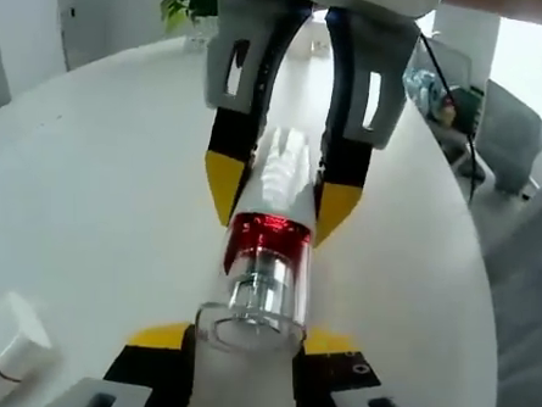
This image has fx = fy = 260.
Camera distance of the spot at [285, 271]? Approximately 9.7 centimetres.
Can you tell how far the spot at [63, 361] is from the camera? Approximately 8.6 centimetres.
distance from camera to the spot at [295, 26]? Approximately 9.2 centimetres.
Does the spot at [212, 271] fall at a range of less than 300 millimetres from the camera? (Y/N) Y.
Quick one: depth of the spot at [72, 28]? Approximately 178.0 centimetres.
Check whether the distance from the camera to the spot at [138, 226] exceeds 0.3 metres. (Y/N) N.
